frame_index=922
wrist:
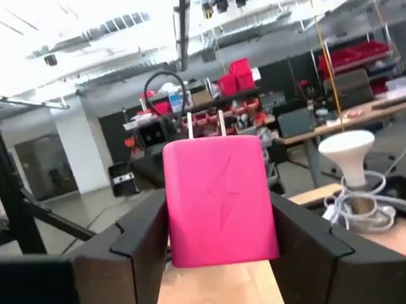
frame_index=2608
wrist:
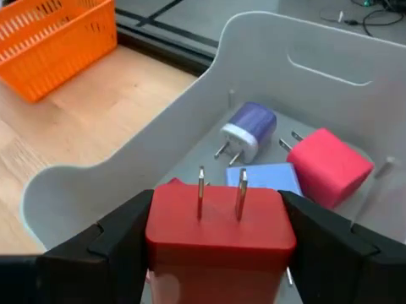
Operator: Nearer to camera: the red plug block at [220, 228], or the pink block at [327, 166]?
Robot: red plug block
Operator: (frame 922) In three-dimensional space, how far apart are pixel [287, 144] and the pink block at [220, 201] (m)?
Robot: 2.11
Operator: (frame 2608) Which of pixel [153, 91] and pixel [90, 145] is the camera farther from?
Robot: pixel [153, 91]
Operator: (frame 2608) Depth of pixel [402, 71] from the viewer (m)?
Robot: 0.16
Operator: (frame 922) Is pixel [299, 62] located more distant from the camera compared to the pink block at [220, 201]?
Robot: yes
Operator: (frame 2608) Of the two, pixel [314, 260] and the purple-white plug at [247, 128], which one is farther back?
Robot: purple-white plug at [247, 128]
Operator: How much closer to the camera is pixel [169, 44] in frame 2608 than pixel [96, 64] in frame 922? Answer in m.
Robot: 4.05
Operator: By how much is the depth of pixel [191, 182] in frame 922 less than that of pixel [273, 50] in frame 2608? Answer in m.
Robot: 0.11
